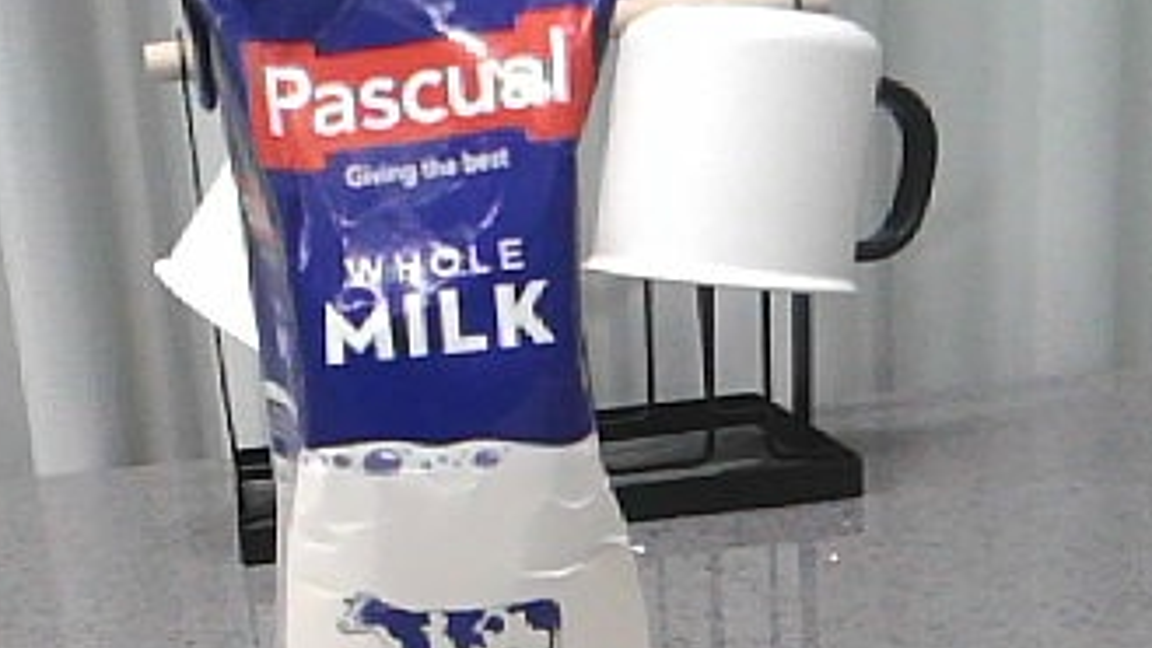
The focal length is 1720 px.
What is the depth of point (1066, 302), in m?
0.772
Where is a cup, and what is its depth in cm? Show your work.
Pixel: (737, 103)
Edges: (753, 284), (787, 13)
Size in pixels = sqrt((787 - 753)^2 + (284 - 13)^2) = 273 px
Physical size: about 8.2 cm
Distance = focal length * physical size / size in pixels = 1720 * 8.2 / 273 = 51.7 cm
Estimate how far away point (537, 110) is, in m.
0.268
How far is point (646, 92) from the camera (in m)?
0.555
